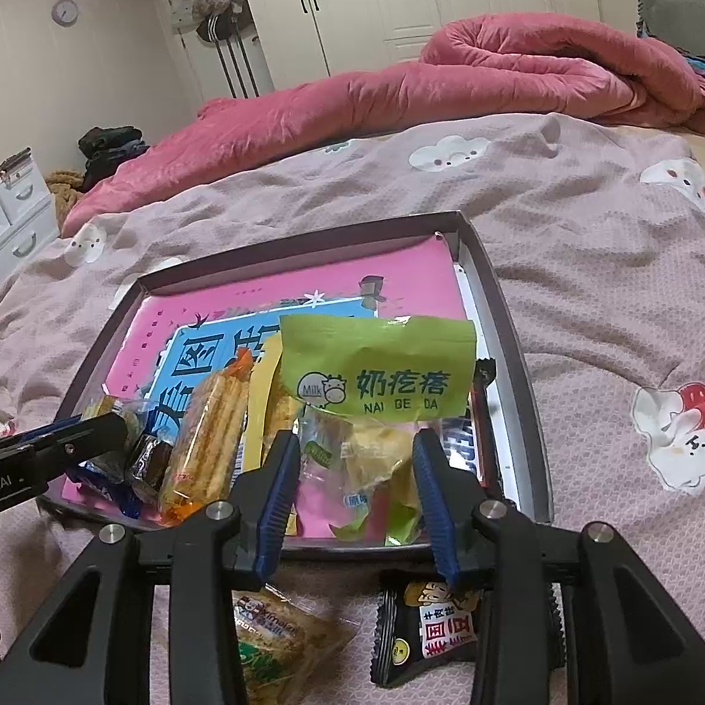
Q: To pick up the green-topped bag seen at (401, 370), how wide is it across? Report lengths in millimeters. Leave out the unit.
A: 38
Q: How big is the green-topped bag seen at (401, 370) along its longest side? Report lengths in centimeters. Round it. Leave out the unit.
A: 8
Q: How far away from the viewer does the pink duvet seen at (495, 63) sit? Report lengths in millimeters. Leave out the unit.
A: 612
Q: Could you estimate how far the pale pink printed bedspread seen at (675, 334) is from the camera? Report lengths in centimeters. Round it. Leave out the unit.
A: 17
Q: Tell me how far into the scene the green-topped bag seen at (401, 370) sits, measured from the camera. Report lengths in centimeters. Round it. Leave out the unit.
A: 14
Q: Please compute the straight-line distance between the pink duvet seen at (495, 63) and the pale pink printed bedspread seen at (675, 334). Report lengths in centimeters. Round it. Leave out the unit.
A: 78
